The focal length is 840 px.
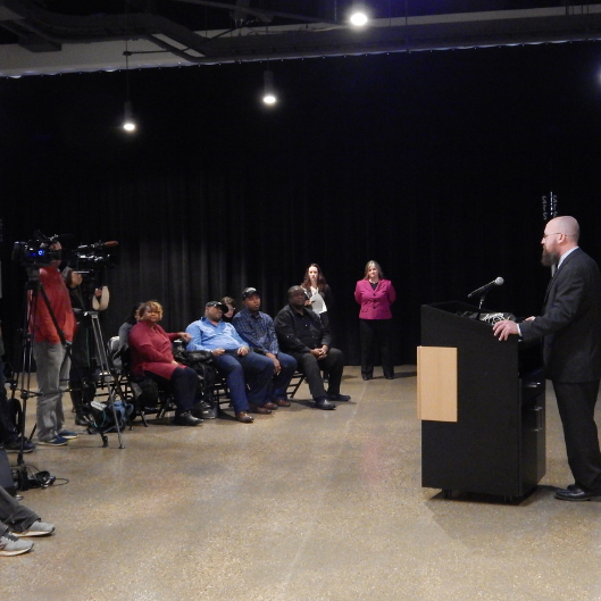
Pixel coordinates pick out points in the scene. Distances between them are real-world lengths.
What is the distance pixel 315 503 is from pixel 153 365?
288cm

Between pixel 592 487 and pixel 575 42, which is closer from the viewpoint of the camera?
pixel 592 487

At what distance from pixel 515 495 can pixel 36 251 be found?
11.1 ft

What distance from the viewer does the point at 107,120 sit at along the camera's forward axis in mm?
11264

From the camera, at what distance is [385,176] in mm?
10873

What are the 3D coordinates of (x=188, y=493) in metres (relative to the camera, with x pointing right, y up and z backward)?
(-0.63, -1.07, -4.68)

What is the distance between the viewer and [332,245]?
11033 mm

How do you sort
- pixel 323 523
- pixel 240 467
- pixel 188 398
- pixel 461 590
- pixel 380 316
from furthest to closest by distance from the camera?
pixel 380 316
pixel 188 398
pixel 240 467
pixel 323 523
pixel 461 590

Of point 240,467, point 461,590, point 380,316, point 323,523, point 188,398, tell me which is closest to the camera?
point 461,590

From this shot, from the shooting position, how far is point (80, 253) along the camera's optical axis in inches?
253

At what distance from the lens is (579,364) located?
423cm

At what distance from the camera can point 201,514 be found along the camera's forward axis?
14.0 feet

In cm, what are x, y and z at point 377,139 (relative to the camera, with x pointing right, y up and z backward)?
(99, 207, -1085)

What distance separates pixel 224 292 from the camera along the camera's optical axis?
36.8 feet

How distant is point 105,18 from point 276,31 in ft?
7.40

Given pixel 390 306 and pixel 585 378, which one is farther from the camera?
pixel 390 306

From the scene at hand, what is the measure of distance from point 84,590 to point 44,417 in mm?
3105

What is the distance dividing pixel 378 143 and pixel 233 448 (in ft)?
19.6

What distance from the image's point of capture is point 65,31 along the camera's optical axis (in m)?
10.0

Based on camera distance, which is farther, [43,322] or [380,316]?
[380,316]

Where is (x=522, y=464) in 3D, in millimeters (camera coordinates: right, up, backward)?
(1107, -818, -4219)

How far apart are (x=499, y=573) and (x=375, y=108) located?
8250 mm

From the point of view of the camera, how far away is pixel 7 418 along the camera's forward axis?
594 centimetres
